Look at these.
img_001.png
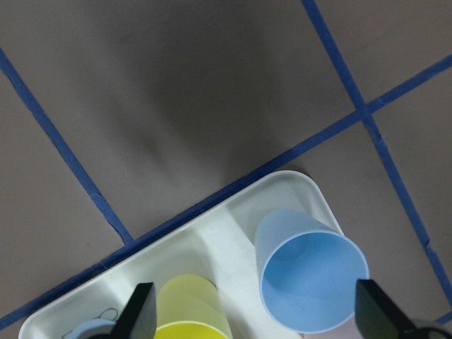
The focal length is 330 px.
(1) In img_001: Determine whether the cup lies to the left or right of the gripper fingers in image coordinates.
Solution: right
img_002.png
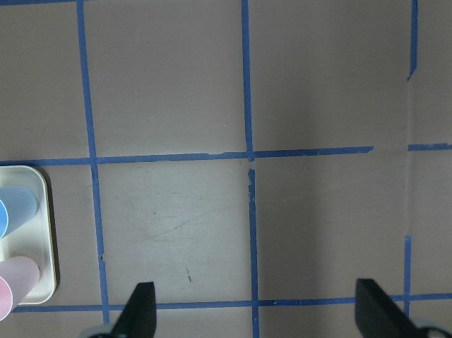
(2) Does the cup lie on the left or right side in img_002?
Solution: left
